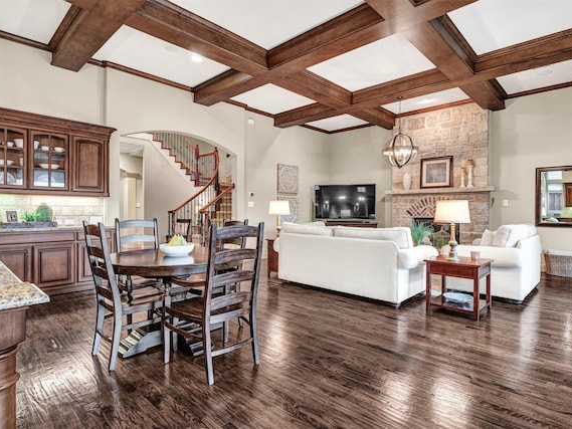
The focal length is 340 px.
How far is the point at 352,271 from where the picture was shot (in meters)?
4.09

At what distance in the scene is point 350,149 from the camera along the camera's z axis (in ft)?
28.6

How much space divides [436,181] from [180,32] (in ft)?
18.2

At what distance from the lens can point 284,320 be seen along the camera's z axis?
3377 mm

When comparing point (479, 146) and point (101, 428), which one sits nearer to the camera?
point (101, 428)

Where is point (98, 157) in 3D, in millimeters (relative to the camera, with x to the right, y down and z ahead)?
(-2586, -791, 4810)

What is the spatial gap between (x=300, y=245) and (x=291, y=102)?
10.6ft

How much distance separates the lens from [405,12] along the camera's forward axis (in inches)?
123

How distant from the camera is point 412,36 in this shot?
3617 mm

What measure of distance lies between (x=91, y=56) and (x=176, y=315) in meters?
3.77

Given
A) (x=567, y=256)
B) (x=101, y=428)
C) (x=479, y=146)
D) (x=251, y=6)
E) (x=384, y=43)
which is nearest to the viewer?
(x=101, y=428)

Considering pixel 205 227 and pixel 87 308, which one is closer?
pixel 87 308

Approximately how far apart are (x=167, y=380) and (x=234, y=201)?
4.87m

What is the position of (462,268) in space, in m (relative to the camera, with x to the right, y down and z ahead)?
(1.77, 0.54, 3.38)

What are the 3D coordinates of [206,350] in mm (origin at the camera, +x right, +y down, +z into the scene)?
(-501, 859, 2189)

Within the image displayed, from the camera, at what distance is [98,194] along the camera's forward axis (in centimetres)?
481

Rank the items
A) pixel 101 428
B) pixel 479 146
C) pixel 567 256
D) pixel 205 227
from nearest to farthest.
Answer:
1. pixel 101 428
2. pixel 567 256
3. pixel 479 146
4. pixel 205 227

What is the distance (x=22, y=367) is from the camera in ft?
8.01

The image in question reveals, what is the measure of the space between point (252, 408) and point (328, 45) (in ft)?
11.7

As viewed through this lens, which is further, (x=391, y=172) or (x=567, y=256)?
(x=391, y=172)

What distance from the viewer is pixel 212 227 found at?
2.08 m

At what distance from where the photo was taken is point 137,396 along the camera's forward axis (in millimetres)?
2058

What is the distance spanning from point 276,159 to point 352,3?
14.8 ft
